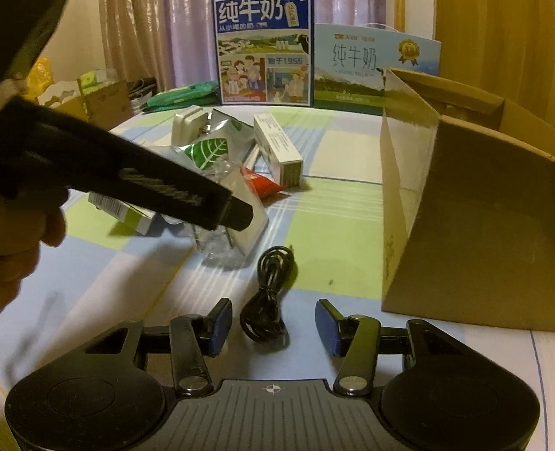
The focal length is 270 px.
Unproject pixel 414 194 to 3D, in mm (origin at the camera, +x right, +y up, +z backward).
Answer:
(71, 17, -129)

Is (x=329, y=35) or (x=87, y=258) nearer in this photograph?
(x=87, y=258)

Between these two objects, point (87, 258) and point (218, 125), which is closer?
point (87, 258)

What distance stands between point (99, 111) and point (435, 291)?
1.367 m

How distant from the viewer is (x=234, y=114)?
0.543 metres

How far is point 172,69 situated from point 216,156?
1518mm

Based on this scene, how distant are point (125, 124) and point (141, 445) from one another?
0.697 metres

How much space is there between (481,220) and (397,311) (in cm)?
8.6

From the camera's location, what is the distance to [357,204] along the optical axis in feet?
0.902

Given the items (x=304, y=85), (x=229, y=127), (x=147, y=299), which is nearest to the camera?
(x=147, y=299)

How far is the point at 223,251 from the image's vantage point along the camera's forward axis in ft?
0.656

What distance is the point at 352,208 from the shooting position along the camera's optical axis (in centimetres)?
26.9

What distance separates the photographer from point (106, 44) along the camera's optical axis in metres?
1.317

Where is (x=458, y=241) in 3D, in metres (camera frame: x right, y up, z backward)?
(0.095, -0.007, -0.120)

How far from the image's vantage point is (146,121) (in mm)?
561

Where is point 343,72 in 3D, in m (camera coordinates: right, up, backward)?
(0.141, 0.325, -0.501)

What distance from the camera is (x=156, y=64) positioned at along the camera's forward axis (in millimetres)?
1356

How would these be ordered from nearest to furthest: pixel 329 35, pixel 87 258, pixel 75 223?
pixel 87 258 → pixel 75 223 → pixel 329 35

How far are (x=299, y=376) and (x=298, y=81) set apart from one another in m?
0.571

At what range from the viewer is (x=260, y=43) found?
1.641 feet

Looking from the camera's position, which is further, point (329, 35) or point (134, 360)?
point (329, 35)

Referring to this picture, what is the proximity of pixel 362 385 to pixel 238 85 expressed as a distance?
25.26 inches

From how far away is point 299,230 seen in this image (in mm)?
242
